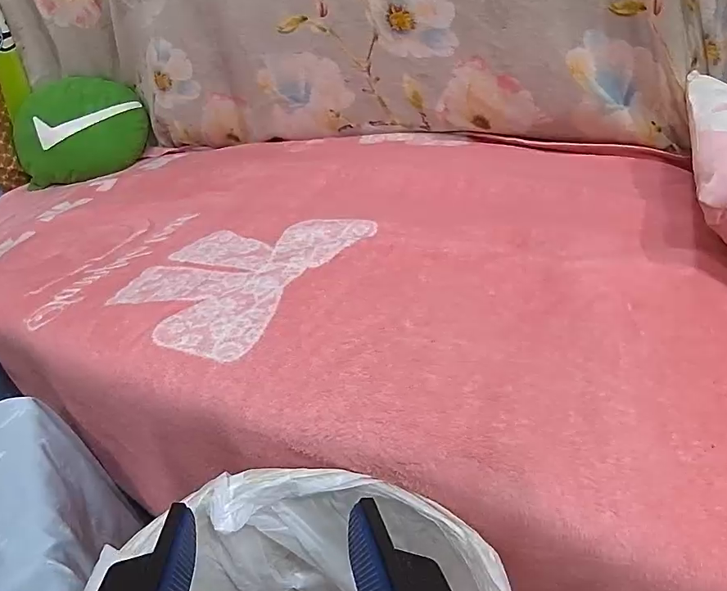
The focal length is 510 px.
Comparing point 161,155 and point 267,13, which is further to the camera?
point 161,155

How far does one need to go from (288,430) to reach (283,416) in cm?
1.2

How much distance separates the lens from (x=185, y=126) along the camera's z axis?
1.103 m

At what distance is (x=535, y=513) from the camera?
25.5cm

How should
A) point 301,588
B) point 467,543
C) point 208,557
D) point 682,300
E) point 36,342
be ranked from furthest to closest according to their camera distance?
point 36,342 > point 682,300 > point 301,588 > point 208,557 > point 467,543

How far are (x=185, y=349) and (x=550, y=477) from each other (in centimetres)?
29.9

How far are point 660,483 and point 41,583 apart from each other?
41.1cm

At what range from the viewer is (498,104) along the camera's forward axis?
0.792 m

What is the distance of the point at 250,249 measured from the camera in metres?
0.562

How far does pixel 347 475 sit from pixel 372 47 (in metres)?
0.753

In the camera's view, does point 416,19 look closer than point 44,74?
Yes

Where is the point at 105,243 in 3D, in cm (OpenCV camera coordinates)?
(-36.2, -8.7, 65.9)

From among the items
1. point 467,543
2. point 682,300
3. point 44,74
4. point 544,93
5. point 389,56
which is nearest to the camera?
point 467,543

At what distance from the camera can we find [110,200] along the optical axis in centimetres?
84.9

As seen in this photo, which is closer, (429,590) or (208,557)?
(429,590)

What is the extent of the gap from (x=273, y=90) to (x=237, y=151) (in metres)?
0.151

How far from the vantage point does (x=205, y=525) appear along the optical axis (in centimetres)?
29.6

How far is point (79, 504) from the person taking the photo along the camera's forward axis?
0.372m

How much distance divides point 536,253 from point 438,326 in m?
0.154

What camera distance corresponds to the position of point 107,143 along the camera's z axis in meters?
1.078

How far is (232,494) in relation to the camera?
302 mm

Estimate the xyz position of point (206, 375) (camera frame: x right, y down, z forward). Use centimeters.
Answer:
(-12.0, 6.0, 37.4)

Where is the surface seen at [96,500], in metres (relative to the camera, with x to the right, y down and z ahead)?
(-0.259, 0.195, 0.415)
